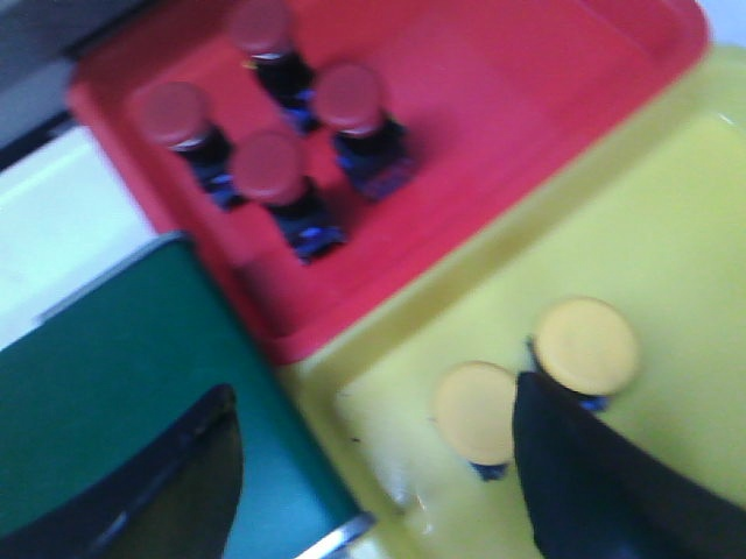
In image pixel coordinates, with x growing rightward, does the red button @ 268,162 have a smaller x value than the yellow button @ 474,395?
yes
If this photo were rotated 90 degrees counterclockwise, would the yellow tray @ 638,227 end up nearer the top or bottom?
top
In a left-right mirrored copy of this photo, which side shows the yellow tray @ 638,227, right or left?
left
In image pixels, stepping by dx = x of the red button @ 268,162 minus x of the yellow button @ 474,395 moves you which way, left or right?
left
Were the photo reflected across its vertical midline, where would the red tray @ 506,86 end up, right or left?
left
